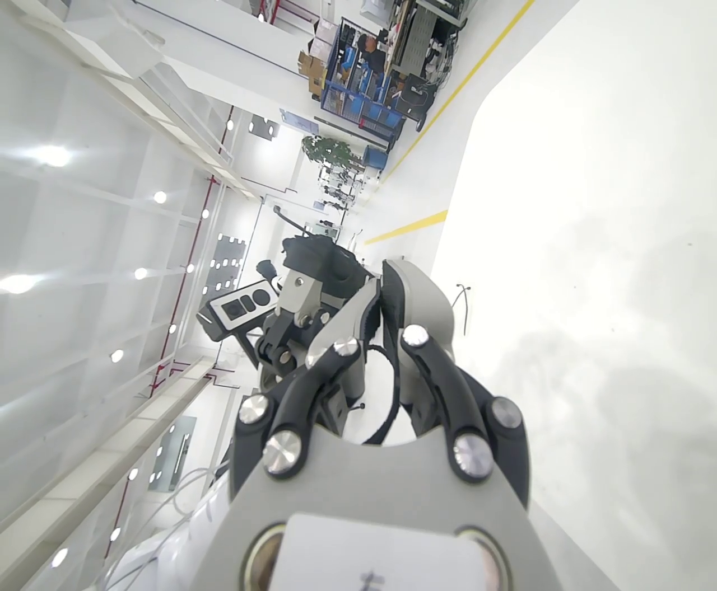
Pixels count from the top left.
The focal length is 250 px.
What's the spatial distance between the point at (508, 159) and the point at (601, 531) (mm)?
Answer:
About 426 mm, straight-line.
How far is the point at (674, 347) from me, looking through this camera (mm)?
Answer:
Close to 165 mm.
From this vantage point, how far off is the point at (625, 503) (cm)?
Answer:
Estimated at 16.5 cm.
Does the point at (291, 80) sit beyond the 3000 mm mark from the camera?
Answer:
Yes.
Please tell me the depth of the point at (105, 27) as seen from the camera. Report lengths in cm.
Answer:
Roughly 317.8 cm.
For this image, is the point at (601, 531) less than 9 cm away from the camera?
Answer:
No.
